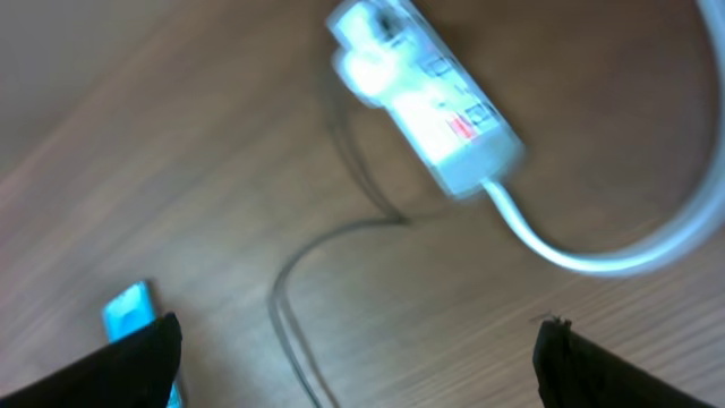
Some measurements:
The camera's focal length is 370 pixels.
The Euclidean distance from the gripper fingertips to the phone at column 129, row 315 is 40.8 cm.
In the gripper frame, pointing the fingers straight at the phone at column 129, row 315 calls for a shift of 25.5 cm to the left and 20.9 cm down.
